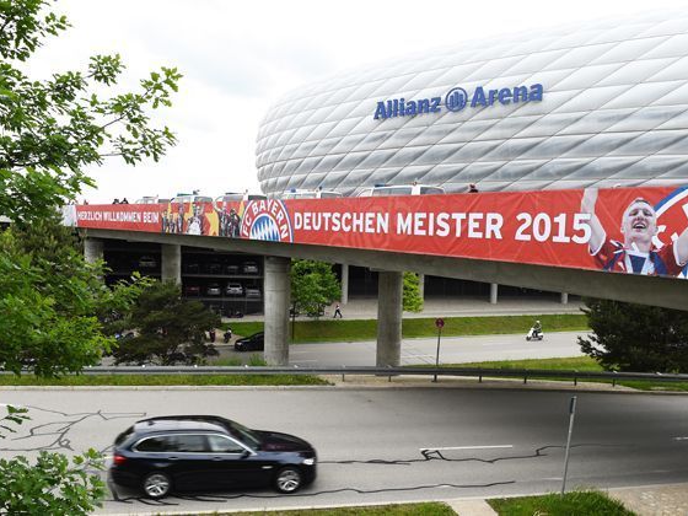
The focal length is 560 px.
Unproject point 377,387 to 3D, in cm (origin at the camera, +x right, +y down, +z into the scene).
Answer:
(113, 436, 1878)

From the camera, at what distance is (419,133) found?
42968mm

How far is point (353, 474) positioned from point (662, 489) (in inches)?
252

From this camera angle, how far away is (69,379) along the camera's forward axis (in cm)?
1670

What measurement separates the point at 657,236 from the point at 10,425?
14.8 meters

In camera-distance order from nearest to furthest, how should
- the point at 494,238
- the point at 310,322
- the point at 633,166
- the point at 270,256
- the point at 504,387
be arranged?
the point at 494,238, the point at 504,387, the point at 270,256, the point at 633,166, the point at 310,322

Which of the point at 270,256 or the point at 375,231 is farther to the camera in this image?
the point at 270,256

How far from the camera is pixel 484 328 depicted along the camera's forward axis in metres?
47.5

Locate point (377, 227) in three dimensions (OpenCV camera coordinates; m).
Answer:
(0.99, -0.89, 16.45)

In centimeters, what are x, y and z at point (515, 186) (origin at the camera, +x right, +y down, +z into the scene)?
(1178, -495, 3856)

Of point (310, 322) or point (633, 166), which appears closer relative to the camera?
point (633, 166)

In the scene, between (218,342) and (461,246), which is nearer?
(461,246)

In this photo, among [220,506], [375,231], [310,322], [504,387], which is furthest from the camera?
[310,322]

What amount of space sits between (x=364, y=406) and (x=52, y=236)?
1948cm

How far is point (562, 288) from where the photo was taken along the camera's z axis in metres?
13.1

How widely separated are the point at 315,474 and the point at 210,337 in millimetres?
25628

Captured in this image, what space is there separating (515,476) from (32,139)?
1113 centimetres

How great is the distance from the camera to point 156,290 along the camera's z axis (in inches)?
1093

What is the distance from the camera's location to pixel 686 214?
30.2 ft

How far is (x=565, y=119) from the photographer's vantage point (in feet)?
119

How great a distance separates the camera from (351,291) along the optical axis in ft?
195

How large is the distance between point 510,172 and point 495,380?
2072 centimetres

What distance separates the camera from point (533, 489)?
37.4 ft
